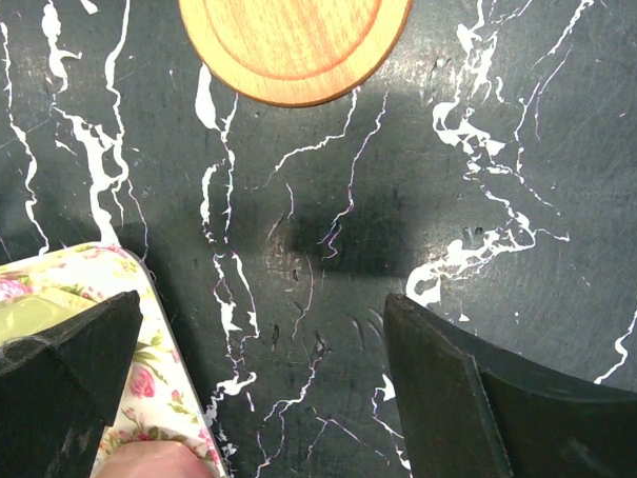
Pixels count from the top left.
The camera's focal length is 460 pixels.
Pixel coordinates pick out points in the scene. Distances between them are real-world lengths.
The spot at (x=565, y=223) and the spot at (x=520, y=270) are 2.6 cm apart.
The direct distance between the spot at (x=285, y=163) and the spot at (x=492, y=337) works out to 12.1 cm.
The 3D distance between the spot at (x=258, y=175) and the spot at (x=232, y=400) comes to 11.8 cm.
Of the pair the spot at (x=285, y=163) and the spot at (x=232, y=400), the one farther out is the spot at (x=232, y=400).
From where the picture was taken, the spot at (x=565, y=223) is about 19.4 cm away.
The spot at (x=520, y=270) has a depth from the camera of 20.1 cm.
